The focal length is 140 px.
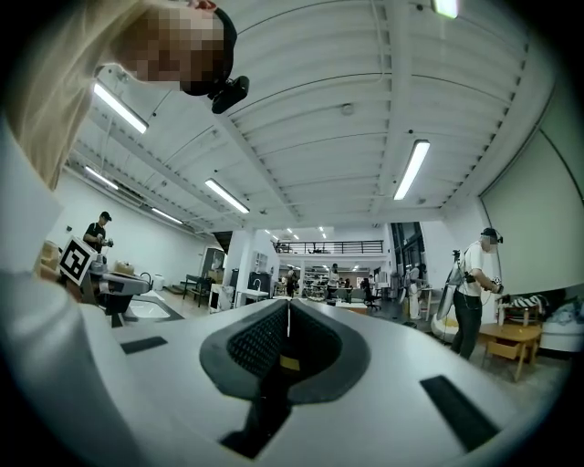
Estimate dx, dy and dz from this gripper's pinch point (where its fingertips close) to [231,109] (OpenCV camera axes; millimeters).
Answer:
(-733, -1587, 1200)

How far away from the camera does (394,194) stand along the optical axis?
1.995 m

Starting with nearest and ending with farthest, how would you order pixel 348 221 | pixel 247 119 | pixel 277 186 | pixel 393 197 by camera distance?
pixel 247 119 → pixel 393 197 → pixel 277 186 → pixel 348 221

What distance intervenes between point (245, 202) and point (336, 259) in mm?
3316

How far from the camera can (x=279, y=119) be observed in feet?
4.750

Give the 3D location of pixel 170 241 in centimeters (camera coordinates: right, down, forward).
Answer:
(-474.4, 41.1, 438.1)

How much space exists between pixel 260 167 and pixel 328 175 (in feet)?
4.023

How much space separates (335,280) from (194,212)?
5.264 m

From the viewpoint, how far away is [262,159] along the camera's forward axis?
2.109m

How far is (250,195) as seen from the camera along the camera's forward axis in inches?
124.79

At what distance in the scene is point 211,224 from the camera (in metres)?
4.791

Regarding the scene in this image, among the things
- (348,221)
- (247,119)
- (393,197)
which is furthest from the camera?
(348,221)

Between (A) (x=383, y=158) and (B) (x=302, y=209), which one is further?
(B) (x=302, y=209)

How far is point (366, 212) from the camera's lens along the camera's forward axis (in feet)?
10.852

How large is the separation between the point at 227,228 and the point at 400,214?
209.05 inches

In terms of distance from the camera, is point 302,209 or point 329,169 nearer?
point 329,169

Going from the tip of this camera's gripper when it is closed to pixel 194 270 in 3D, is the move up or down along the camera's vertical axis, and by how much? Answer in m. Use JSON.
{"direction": "down", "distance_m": 1.563}

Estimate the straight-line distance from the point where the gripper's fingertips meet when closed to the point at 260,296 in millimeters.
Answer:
3717

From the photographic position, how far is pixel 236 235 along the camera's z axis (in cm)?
463.0

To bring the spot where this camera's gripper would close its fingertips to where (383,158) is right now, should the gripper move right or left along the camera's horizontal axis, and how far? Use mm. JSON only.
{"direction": "right", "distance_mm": 1475}

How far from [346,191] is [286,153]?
150.3 centimetres

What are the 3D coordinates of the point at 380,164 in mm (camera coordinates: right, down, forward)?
(1495, -1100, 1886)

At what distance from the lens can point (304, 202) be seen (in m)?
3.125

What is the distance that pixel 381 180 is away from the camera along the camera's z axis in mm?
2104

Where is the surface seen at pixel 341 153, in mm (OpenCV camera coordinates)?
(796, -1187, 1854)

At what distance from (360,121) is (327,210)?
2.322 meters
